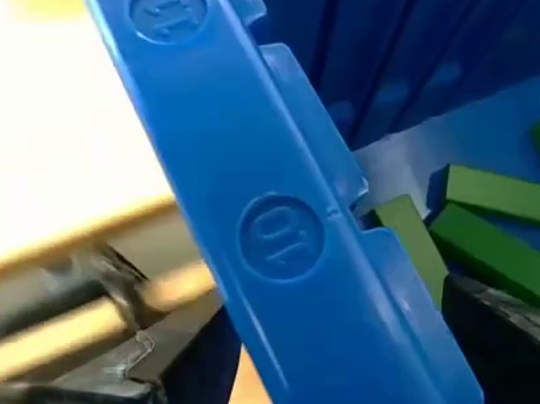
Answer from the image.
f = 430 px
For the fingertips to be even with the long green rectangular block near 488,251, the arm must advance 131 millimetres.
Measured sideways from the fingers, the position of the long green rectangular block near 488,251 is 93 millimetres right.
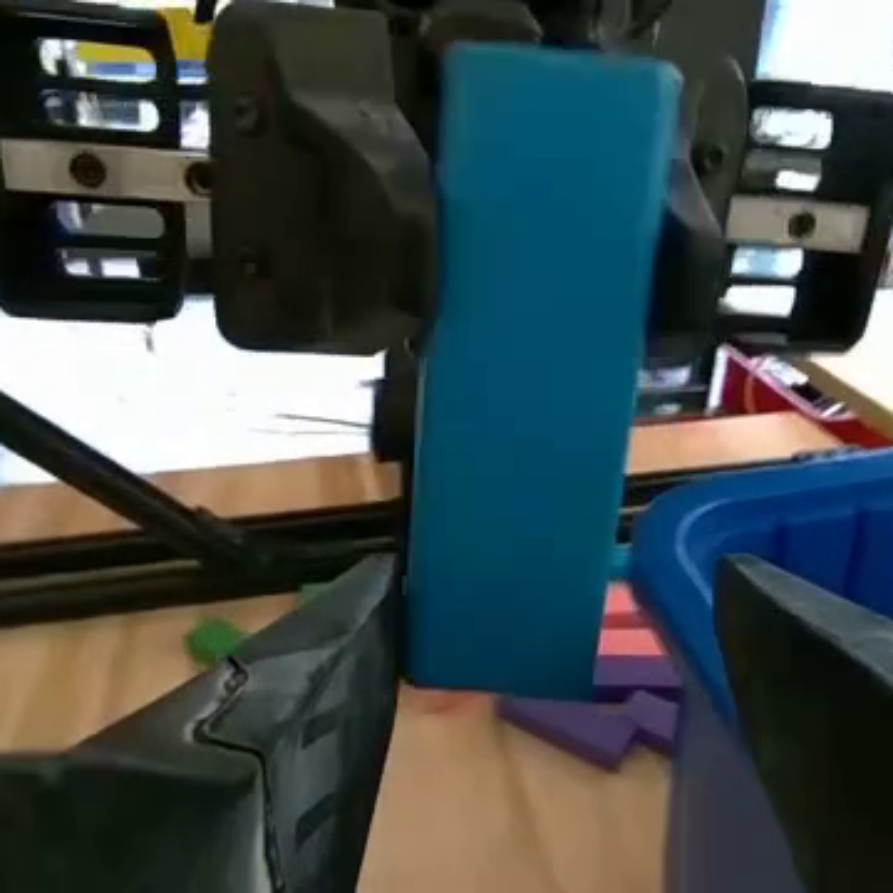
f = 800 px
For the fingertips to be even with the purple block near 586,730, the arm must advance 250 millimetres.
Measured sideways from the fingers, the position of the blue block near 559,120 is 3 millimetres left.
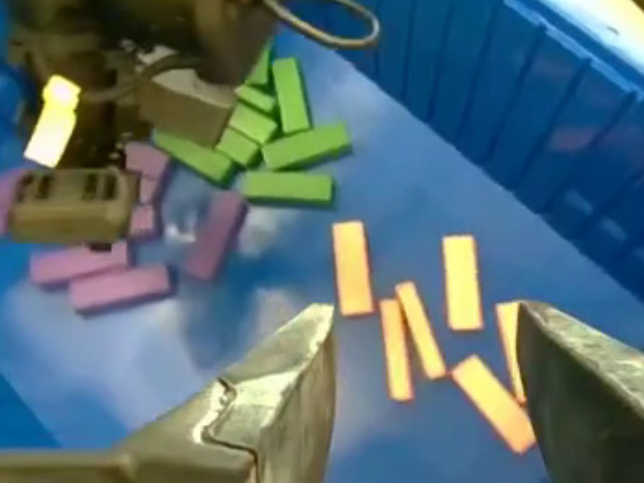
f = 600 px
For the fingertips to be even with the green block near 316,145, the arm must advance 415 millimetres.
Measured sideways from the fingers, the position of the green block near 316,145 is 60 millimetres left.
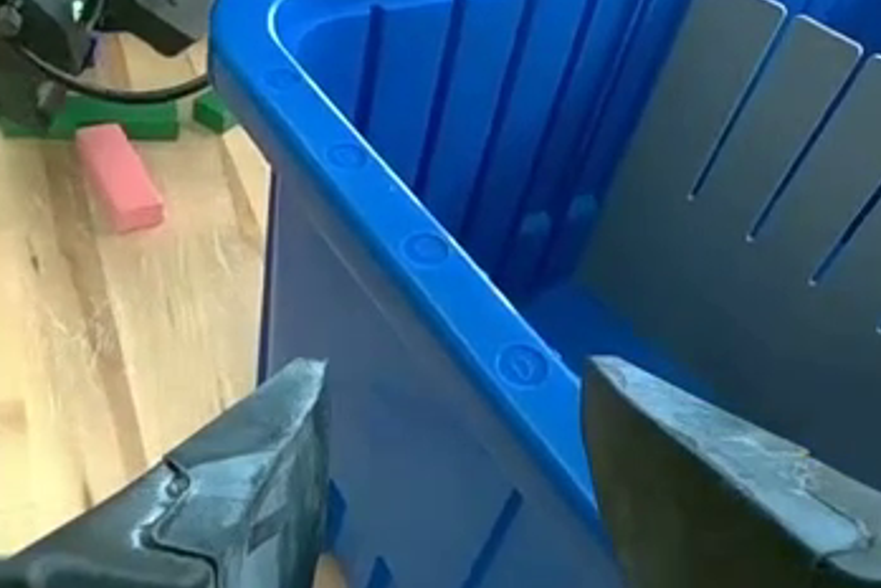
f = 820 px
For the fingertips to be even with the blue bin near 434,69, the arm must advance 193 millimetres.
Measured sideways from the fingers, the position of the pink block is 162 millimetres left.
